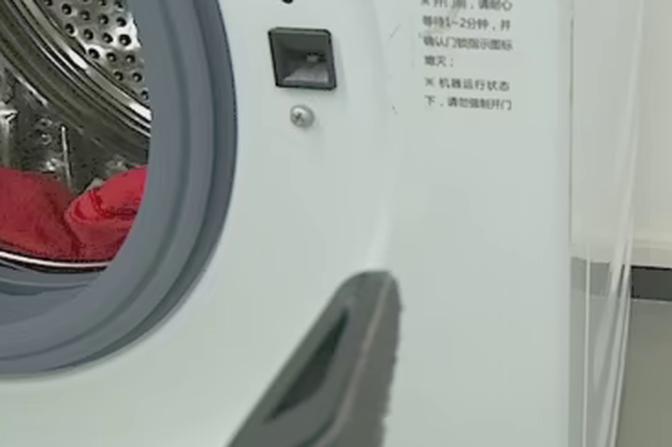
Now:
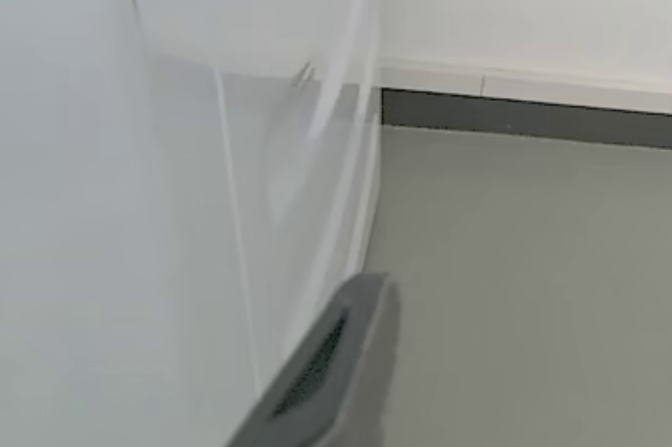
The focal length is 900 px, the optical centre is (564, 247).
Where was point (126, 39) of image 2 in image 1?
[562, 261]
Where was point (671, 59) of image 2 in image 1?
out of view
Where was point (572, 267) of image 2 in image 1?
out of view
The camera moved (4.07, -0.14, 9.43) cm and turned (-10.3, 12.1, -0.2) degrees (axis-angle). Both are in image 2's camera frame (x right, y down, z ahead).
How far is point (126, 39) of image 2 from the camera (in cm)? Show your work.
In image 1: (562, 261)
Lens distortion: small
With the camera's turn undone = (562, 261) rotated by (10.3, -12.1, 0.2) degrees = (367, 95)
Parallax in x = 367 − 126 = 241 px
Pixels from centre = 367 − 564 = -197 px
Depth = (focal length × move right − pixels from centre × move ahead) ÷ parallax = (900 × 4.07 − (-197) × 9.43) ÷ 241 = (3663 − (-1857.71)) ÷ 241 = 5520.71 ÷ 241 = 22.9 cm
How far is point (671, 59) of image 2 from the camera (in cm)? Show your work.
In image 1: out of view, so can't triangulate
Estimated depth ≈ 91.2 cm
